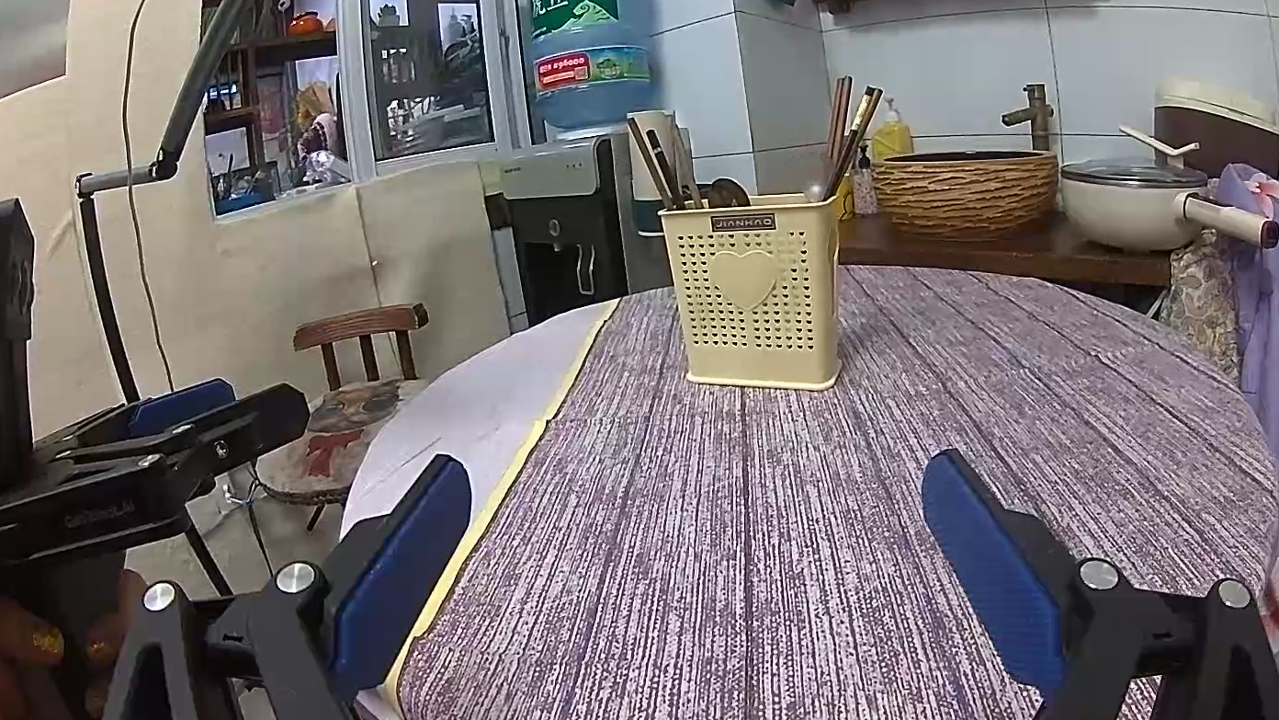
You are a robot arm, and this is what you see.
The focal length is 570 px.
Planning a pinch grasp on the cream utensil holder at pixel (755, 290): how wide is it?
13.3 centimeters
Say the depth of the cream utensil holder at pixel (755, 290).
45.1 centimeters
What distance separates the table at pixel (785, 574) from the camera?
25.7 centimeters
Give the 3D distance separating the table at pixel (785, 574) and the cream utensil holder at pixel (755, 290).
24.1 centimeters
